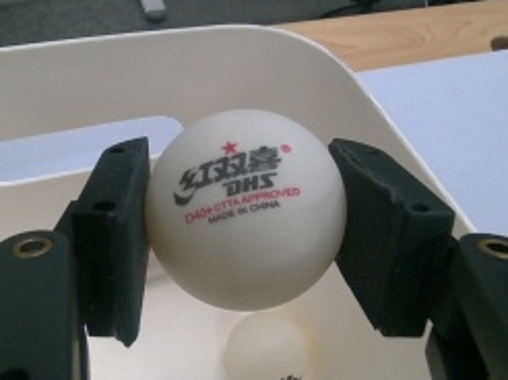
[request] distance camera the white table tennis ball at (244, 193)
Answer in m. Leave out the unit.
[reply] 0.092
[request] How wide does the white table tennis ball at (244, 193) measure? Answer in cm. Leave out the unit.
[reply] 4.4
